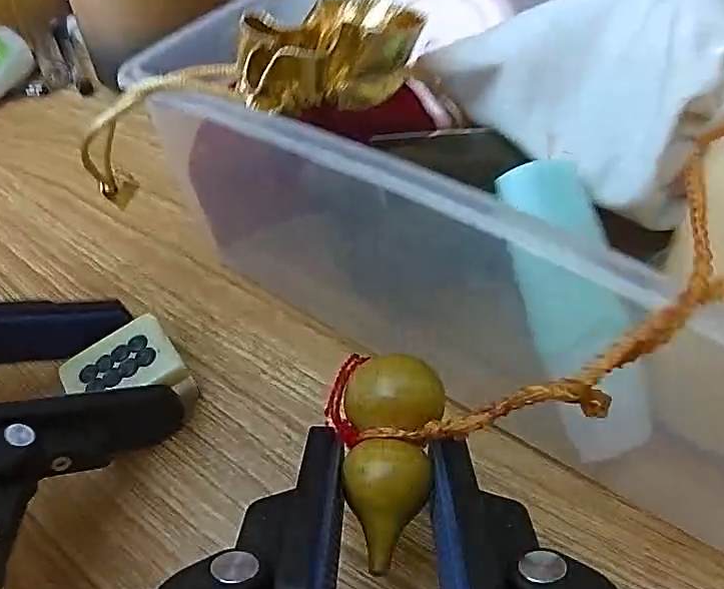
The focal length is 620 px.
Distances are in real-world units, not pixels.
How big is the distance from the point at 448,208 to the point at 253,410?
9.0cm

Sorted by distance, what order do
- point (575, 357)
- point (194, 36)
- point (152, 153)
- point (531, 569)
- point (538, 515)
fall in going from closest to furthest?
1. point (531, 569)
2. point (575, 357)
3. point (538, 515)
4. point (194, 36)
5. point (152, 153)

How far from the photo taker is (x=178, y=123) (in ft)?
0.481

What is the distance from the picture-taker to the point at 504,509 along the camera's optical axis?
93mm

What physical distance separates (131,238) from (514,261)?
0.162 m

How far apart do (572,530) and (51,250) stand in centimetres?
20.4

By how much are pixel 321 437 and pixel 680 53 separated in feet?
0.378

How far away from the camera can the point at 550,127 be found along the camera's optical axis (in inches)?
5.71

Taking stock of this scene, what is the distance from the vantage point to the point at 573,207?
0.139 m

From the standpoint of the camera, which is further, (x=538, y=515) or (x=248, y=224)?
(x=248, y=224)

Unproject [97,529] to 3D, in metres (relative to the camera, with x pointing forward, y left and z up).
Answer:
(0.145, 0.070, -0.062)

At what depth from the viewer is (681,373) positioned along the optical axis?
89 mm

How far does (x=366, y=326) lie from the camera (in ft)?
0.527

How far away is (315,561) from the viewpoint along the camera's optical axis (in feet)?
0.265

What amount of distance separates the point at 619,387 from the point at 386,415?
0.043 metres

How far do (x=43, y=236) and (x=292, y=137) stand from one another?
0.157 metres

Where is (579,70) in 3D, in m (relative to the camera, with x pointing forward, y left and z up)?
(0.139, -0.053, 0.055)

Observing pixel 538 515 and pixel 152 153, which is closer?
pixel 538 515

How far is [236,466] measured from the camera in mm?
155

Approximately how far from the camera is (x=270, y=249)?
0.165 m

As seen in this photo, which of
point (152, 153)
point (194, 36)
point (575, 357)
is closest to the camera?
point (575, 357)

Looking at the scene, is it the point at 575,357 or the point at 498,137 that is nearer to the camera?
the point at 575,357

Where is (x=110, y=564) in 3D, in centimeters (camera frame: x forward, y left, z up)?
(13.9, 6.5, -6.9)
